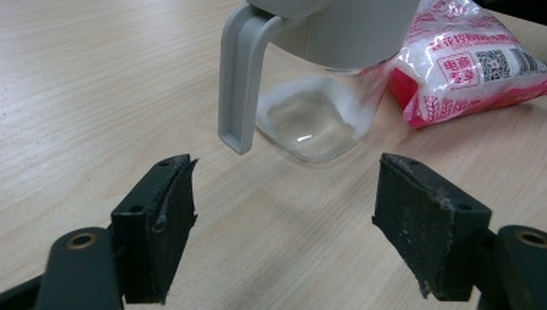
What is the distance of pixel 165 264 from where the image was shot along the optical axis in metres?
0.072

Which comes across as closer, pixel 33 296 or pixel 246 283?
pixel 33 296

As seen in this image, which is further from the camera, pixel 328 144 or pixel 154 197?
pixel 328 144

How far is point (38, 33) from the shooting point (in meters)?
0.295

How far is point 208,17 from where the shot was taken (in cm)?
35.2

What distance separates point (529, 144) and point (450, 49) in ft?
0.308

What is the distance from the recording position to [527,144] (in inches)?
9.20

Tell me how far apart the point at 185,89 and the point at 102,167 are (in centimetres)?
9.3

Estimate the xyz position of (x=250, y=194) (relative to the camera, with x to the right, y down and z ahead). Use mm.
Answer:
(-13, 22, 178)

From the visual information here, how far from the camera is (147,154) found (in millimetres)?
193

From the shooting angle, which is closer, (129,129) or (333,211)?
(333,211)

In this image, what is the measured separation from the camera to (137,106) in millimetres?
225

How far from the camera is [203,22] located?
342 millimetres

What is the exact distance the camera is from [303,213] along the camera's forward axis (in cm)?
17.2

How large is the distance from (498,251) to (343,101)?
0.121 metres

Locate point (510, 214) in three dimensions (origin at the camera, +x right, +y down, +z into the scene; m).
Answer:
(0.137, 0.035, 0.185)

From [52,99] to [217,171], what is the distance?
5.69 inches

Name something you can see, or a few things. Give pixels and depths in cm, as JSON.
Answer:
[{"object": "grey collar", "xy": [359, 23], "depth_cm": 13.4}]
